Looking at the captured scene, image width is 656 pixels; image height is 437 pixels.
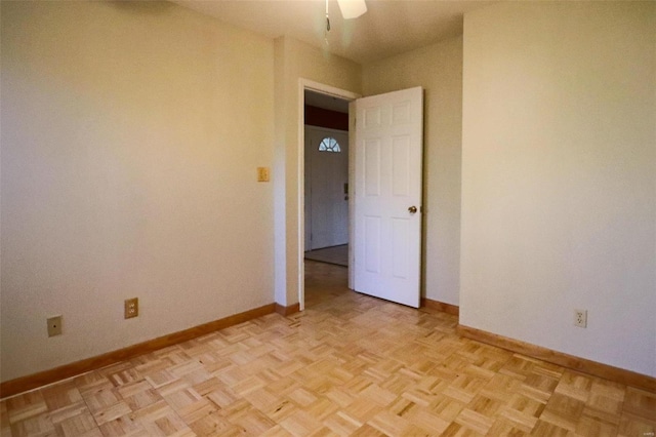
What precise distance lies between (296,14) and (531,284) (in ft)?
7.94

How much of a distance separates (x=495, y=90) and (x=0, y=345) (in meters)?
3.24

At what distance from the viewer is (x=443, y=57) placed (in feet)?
10.4

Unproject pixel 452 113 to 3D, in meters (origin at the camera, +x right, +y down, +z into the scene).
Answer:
(1.04, -0.88, 3.16)

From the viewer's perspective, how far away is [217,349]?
2.57 metres

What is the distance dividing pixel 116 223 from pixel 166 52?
1168 mm

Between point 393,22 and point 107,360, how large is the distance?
3.00m

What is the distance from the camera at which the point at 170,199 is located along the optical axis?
257 cm

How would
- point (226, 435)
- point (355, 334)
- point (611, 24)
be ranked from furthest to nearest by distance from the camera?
point (355, 334), point (611, 24), point (226, 435)

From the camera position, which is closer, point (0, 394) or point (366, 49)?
point (0, 394)

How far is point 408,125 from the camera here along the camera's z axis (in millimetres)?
3307

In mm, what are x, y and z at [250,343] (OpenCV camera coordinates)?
(-547, 881, 2664)

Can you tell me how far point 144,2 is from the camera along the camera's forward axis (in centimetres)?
238

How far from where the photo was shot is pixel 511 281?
2.52m

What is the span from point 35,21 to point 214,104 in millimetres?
1083

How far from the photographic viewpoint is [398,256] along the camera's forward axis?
3471mm

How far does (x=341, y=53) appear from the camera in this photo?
346 cm

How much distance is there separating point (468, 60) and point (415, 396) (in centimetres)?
221

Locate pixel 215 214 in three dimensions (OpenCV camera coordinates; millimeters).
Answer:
(-844, -27, 2832)

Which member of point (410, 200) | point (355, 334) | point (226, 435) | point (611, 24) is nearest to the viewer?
point (226, 435)

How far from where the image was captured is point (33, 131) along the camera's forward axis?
6.55 ft

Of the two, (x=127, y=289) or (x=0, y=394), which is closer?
(x=0, y=394)
